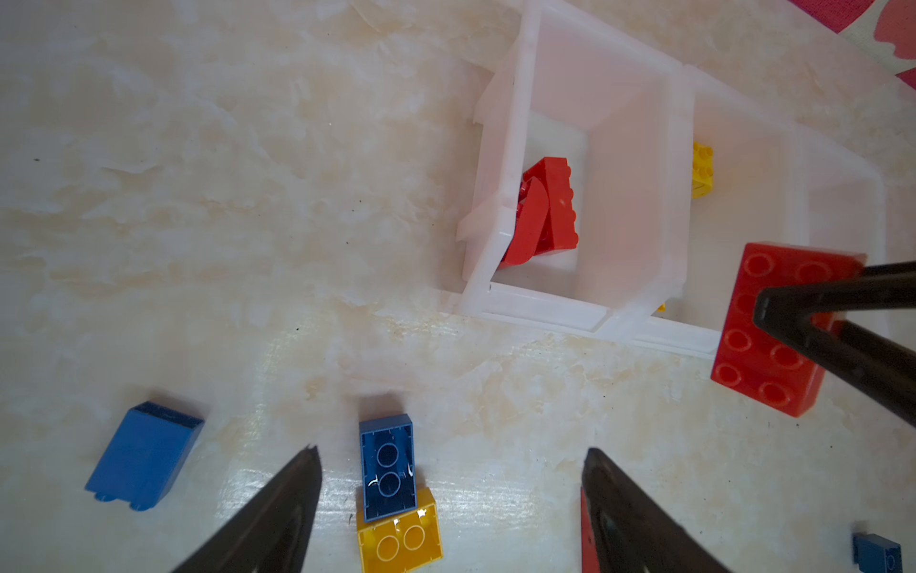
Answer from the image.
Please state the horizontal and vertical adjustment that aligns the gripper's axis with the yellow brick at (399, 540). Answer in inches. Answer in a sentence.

Aligning the claw with the yellow brick at (399, 540) in gripper coordinates takes 1.2 in left and 5.1 in down.

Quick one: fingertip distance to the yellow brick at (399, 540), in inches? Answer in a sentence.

The distance separating the yellow brick at (399, 540) from the fingertips is 5.5 in.

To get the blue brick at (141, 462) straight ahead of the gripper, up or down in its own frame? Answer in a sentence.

For pointing at the blue brick at (141, 462), the required vertical shift in the end effector's frame is down.

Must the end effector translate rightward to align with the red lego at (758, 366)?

yep

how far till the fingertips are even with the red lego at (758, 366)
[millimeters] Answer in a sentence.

Projected onto the approach axis, the distance from the fingertips to the red lego at (758, 366) comes to 45 mm.

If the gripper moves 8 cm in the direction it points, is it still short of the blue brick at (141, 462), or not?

nope

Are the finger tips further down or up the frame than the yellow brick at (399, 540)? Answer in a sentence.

The finger tips are further up in the frame.

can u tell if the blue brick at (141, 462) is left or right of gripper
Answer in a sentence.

Relative to the gripper, the blue brick at (141, 462) is on the left.

